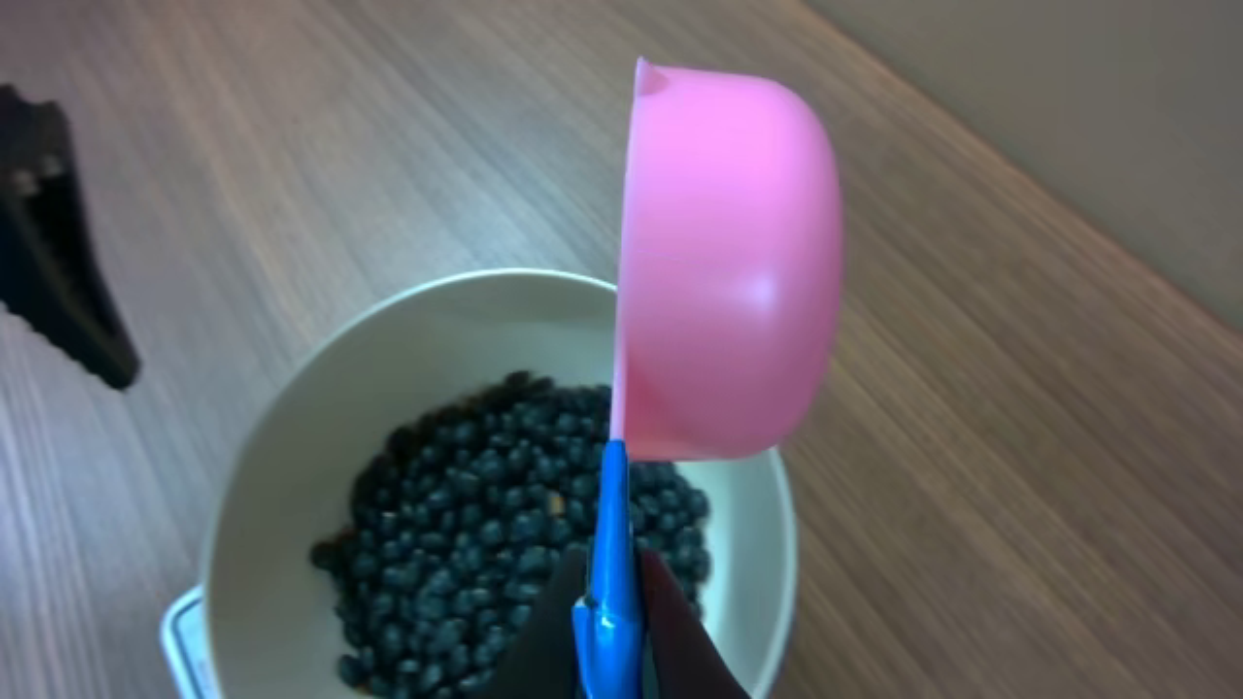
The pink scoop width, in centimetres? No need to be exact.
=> 4 centimetres
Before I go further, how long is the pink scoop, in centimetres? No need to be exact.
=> Roughly 7 centimetres at its longest.
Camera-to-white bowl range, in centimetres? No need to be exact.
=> Maybe 23 centimetres.
